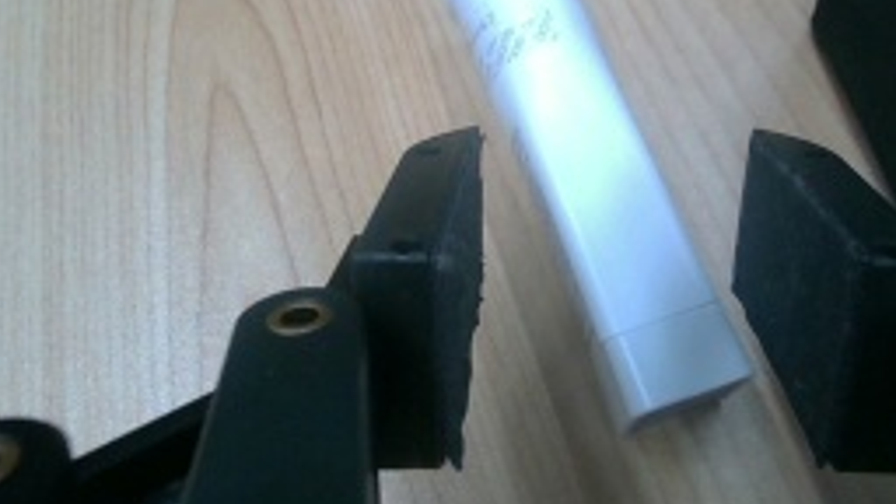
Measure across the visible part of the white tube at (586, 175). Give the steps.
Actual size ≈ 1.8 cm
Edge pixels: (542, 193), (646, 152)
Size in the image = √((646 - 542)² + (193 - 152)²) = 112 px
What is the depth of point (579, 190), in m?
0.123
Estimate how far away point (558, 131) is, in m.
0.128
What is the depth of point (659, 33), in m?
0.167
